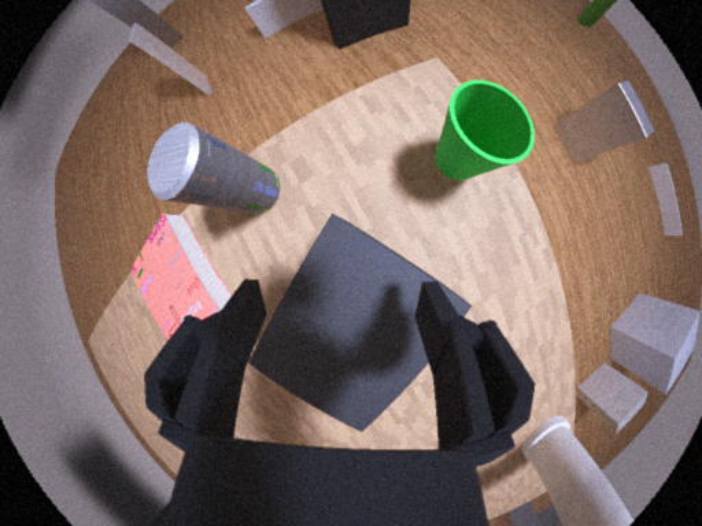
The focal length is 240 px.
Is the book at (177, 276) less than 32 cm from the gripper's fingertips?
[A] Yes
[B] No
A
where's the can at (209, 173) from the tool tip, lateral vertical and depth
[A] right: 8.4 cm, down: 6.2 cm, forward: 4.4 cm
[B] right: 8.4 cm, up: 6.2 cm, forward: 4.4 cm
[C] left: 8.4 cm, down: 6.2 cm, forward: 4.4 cm
[D] left: 8.4 cm, up: 6.2 cm, forward: 4.4 cm
D
is point (368, 384) left of the jaws
[A] No
[B] Yes
A
the move, not forward, that aims the claw at the box at (348, 326)?
[A] right: 0.4 cm, down: 4.4 cm
[B] right: 0.4 cm, up: 4.4 cm
A
